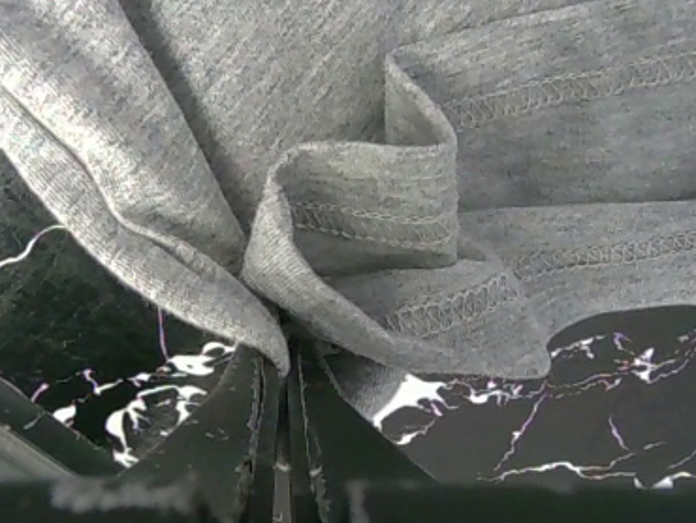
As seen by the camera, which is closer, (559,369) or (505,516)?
(505,516)

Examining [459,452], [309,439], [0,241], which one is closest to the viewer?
[309,439]

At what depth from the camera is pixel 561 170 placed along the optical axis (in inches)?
6.82

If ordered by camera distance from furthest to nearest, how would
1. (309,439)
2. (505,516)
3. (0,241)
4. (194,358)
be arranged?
(194,358)
(0,241)
(309,439)
(505,516)

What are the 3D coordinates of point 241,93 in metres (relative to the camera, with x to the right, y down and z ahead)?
(-0.023, -0.037, 0.159)

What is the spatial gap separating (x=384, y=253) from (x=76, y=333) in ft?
0.333

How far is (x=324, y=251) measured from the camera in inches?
6.28

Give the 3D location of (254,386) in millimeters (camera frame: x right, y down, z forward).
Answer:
(-14, 19, 111)

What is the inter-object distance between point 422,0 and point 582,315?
8.3cm

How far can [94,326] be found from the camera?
205 mm

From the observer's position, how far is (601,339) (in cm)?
20.7

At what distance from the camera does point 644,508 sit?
0.033 metres

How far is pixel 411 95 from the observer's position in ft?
0.505

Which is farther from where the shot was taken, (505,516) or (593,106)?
(593,106)

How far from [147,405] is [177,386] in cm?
1.4

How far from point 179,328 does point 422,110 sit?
9.6 cm

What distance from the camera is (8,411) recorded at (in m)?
0.236

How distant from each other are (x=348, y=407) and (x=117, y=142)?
80 mm

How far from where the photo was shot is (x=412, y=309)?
0.156m

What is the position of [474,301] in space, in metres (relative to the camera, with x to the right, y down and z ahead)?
(0.026, 0.008, 0.157)

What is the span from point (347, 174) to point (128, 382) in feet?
0.368

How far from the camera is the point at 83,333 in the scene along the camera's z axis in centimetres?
20.7

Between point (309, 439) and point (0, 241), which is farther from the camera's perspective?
point (0, 241)
